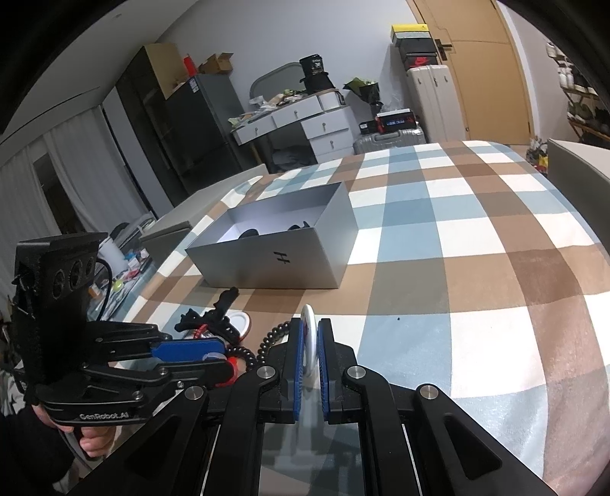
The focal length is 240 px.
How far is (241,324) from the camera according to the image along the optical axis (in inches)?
8.31

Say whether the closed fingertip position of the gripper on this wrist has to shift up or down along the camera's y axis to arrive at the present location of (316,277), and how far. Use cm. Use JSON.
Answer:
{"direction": "up", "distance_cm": 2.5}

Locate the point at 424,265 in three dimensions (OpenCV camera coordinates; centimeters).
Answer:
(9.9, 0.1, 18.9)

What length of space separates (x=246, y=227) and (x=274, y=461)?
11.56 inches

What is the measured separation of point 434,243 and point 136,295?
937 mm

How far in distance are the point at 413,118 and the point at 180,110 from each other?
2003 mm

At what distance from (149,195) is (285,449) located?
3.404 meters

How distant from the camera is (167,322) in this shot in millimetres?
266

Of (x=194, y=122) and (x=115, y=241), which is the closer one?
(x=115, y=241)

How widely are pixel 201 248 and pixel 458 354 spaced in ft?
0.845

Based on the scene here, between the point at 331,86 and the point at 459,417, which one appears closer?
the point at 459,417

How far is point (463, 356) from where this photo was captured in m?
0.115

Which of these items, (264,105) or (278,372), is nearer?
(278,372)

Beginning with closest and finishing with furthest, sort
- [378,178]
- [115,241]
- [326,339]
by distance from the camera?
[326,339]
[378,178]
[115,241]

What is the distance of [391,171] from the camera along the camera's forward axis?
0.396m

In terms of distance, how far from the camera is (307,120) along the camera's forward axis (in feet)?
4.965

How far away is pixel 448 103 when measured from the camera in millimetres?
1067

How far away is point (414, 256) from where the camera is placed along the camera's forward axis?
0.202 meters

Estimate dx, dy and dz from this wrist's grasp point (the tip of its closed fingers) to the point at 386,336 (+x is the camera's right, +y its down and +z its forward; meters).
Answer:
(0.051, 0.013, 0.022)

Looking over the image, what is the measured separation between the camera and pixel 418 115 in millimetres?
1338

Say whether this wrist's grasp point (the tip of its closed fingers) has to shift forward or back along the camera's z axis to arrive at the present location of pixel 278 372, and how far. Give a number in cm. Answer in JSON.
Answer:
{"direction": "back", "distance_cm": 5.1}

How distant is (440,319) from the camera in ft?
0.470

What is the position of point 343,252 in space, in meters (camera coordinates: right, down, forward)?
(0.031, -0.012, 0.221)

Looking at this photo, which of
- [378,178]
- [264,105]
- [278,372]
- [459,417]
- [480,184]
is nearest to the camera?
[459,417]

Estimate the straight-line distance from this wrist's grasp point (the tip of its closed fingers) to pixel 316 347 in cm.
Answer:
1.5

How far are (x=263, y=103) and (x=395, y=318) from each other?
203.4 cm

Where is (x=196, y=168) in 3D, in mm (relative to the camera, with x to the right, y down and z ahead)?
(-1187, -989, 2078)
